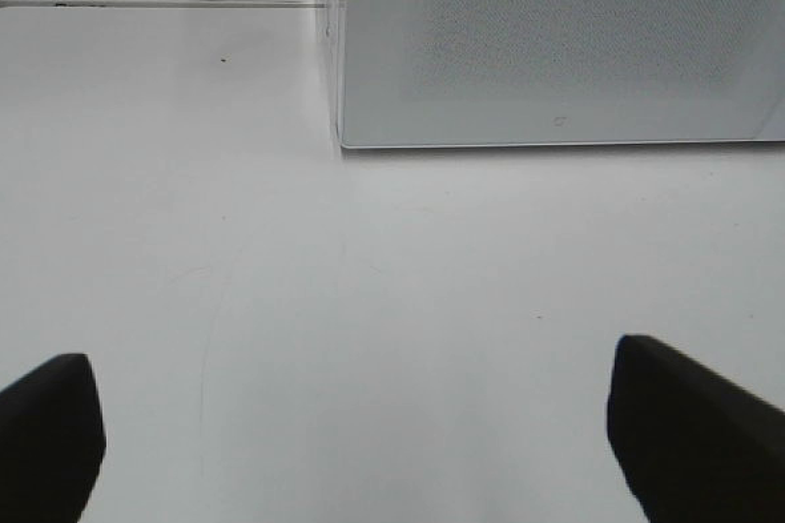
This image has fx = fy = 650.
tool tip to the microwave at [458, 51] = 16.1 inches
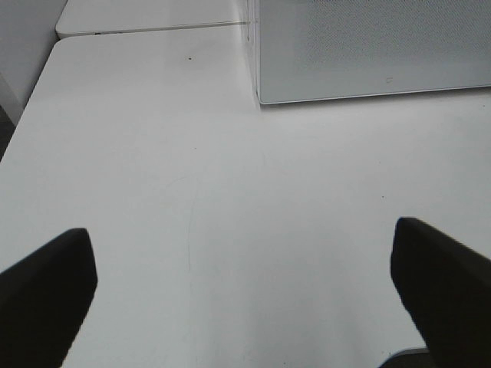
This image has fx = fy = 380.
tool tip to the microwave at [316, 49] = 15.5 inches
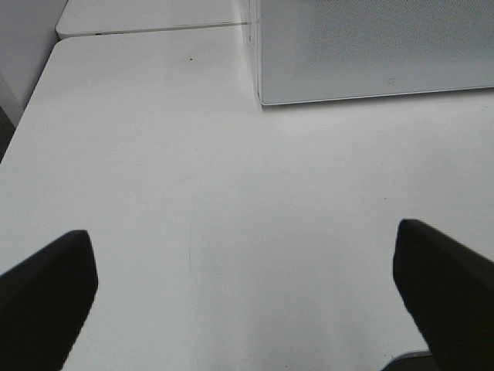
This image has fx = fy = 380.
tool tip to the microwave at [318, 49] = 15.5 inches
